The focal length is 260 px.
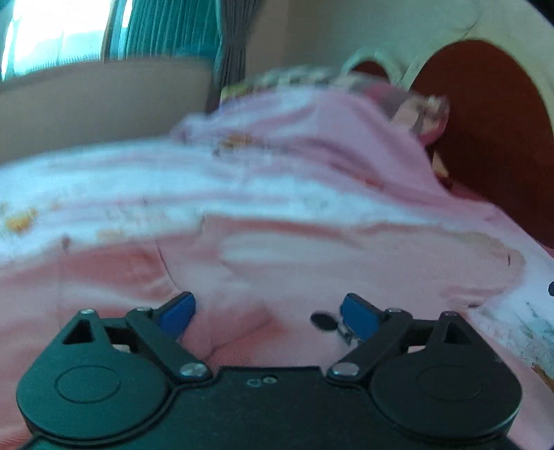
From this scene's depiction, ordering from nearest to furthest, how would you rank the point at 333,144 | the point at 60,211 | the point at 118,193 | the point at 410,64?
the point at 60,211, the point at 118,193, the point at 333,144, the point at 410,64

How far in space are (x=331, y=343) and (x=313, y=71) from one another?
0.75 m

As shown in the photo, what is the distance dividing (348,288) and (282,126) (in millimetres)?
402

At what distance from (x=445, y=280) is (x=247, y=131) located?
471 mm

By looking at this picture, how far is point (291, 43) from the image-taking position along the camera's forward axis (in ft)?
4.32

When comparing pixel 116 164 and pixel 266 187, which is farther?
pixel 116 164

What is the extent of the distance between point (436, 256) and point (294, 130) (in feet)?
1.14

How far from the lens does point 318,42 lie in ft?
3.70

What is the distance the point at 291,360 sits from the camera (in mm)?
130

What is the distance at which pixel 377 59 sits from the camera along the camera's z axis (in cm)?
81.3

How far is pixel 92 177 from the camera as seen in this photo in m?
0.39

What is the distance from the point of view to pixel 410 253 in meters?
0.26

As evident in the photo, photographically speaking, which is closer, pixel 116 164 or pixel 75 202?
pixel 75 202

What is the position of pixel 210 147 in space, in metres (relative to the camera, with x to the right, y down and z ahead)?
(-0.150, -0.210, 0.586)

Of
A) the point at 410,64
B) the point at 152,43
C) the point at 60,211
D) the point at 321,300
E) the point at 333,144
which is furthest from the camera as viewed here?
the point at 152,43

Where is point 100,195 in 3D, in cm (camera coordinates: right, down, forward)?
(-25.5, -5.7, 31.6)

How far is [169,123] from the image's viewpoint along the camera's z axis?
1.27m

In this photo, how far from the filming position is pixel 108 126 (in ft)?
3.60

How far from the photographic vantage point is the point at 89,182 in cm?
36.7

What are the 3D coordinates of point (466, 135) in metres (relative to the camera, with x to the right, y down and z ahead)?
(0.627, -0.317, 0.602)

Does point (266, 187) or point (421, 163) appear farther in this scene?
point (421, 163)

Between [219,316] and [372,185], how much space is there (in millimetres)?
405

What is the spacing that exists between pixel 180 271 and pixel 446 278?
10.01 inches
